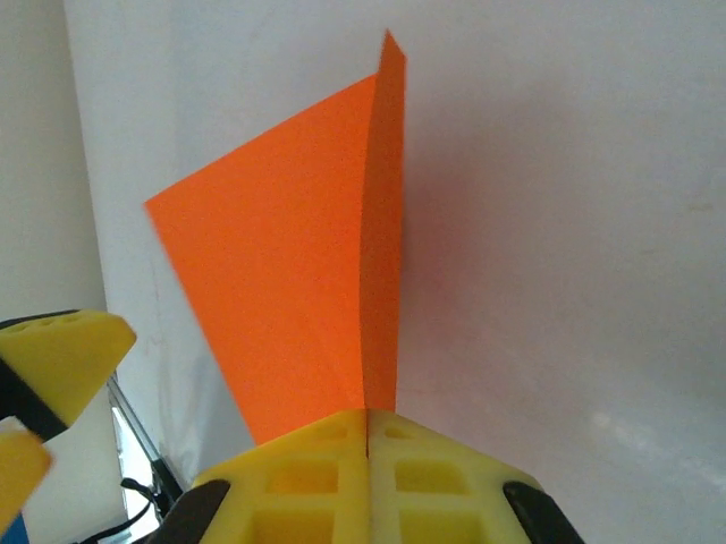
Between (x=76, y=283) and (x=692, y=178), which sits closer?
(x=692, y=178)

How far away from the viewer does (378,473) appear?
0.066 metres

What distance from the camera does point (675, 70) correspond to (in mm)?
83

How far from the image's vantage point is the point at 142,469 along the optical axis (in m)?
0.546

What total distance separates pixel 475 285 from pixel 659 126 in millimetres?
58

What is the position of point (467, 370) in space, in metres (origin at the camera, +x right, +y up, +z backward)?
(0.032, -0.030, -0.135)

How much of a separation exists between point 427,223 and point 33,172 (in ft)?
1.733

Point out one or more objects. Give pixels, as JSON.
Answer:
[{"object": "plane", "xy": [295, 283]}]

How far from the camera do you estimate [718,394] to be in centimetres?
8.8

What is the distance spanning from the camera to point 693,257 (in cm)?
8.7

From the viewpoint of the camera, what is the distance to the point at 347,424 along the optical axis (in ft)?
0.270

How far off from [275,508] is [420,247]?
0.312 feet

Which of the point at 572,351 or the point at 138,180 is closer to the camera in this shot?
the point at 572,351

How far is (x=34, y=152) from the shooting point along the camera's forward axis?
48.3 cm

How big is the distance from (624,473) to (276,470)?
0.085 meters

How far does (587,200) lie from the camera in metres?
0.100

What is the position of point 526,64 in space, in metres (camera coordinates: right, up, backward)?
(0.039, 0.049, -0.104)

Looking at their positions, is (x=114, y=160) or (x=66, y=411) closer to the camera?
(x=66, y=411)
